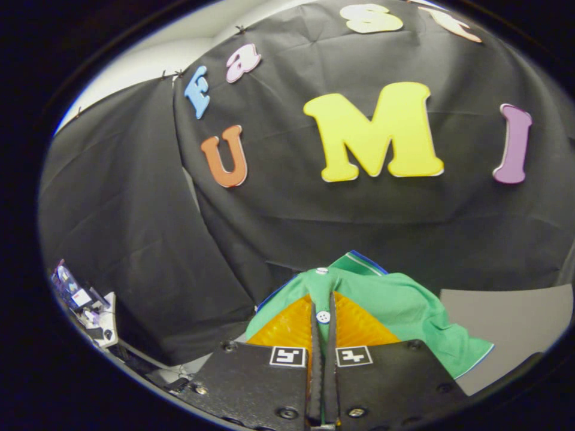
Find the depth of the black cloth wall located at (357, 221).
Answer: ~62.2 cm
From where this photo was taken, how far away is the point at (471, 248)?
Answer: ~40.5 cm
What's the 3D distance the point at (273, 86) to the black cloth wall located at (357, 221)?
Answer: ~62.9 cm
So how far away from us is the point at (375, 185) in this picture?
Answer: ~53.0 cm
Estimate depth: the point at (273, 86).
Answer: ~52.7 cm
